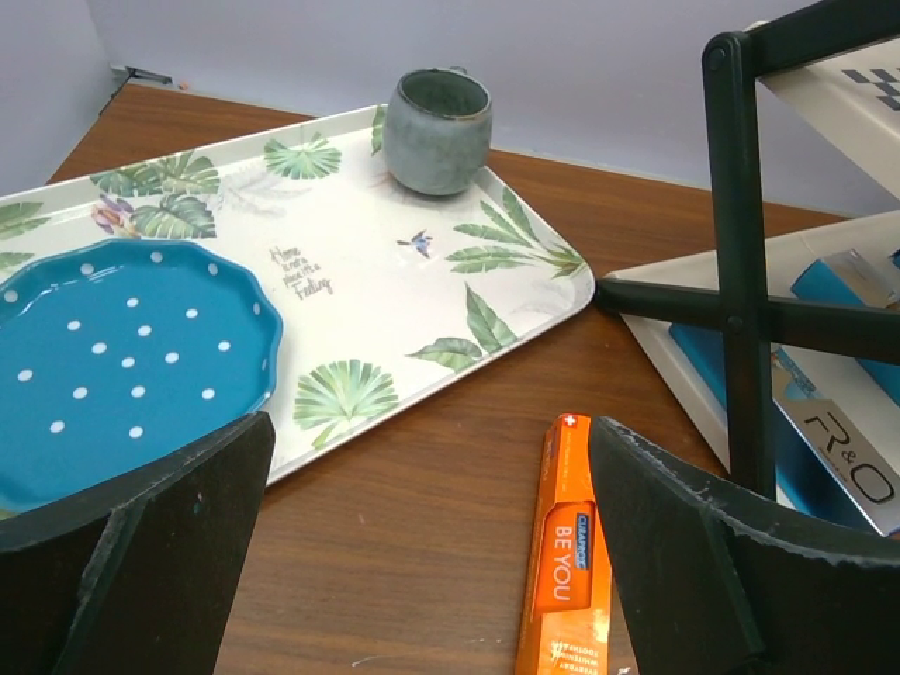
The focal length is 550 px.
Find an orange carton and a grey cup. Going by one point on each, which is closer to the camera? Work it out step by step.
Orange carton: pixel (564, 636), depth ≈ 28.2 cm
Grey cup: pixel (439, 120), depth ≈ 43.4 cm
Depths: 28.2 < 43.4
Closer: orange carton
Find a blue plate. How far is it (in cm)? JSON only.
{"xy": [138, 345], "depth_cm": 35.3}
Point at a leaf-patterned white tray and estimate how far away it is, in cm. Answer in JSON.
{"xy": [401, 288], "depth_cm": 43.4}
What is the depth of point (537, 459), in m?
0.375
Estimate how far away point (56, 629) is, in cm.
6.8
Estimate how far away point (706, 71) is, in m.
0.300
